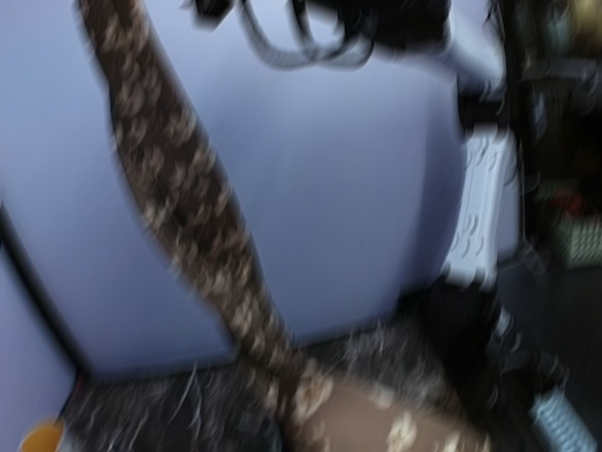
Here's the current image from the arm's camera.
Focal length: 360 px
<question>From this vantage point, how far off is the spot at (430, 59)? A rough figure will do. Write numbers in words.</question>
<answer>thirty-two centimetres</answer>
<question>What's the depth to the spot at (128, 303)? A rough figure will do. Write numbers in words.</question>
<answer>sixty-five centimetres</answer>
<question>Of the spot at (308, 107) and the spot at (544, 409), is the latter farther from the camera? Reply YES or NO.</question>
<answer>NO</answer>
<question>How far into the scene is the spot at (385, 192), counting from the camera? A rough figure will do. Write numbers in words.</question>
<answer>sixty-one centimetres</answer>
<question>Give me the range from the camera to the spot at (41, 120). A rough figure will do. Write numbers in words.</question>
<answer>fifty-one centimetres</answer>
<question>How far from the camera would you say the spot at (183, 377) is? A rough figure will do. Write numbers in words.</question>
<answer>sixty-one centimetres</answer>
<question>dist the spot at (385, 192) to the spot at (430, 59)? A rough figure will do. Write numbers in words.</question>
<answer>thirty-one centimetres</answer>
